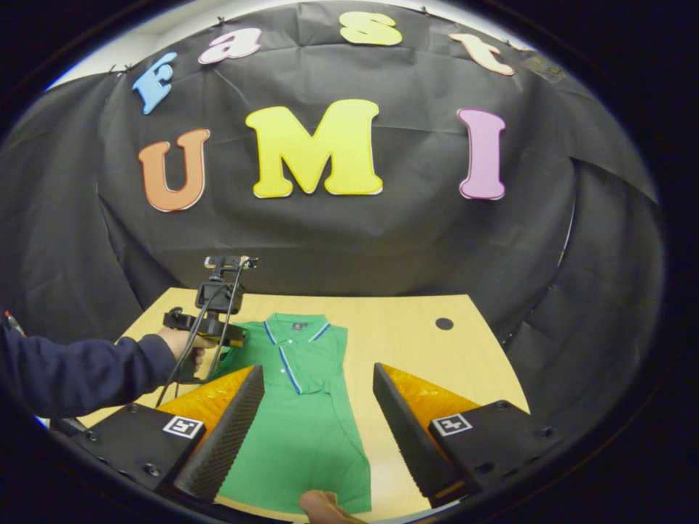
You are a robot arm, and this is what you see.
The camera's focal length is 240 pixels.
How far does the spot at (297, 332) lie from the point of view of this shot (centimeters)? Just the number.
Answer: 56.9
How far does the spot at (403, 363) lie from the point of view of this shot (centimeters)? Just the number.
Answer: 47.9
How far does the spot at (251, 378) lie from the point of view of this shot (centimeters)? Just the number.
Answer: 11.5
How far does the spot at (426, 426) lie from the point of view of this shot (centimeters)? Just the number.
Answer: 7.1
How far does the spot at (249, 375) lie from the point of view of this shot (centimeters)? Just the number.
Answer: 11.9
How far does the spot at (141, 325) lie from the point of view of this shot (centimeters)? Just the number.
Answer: 48.0
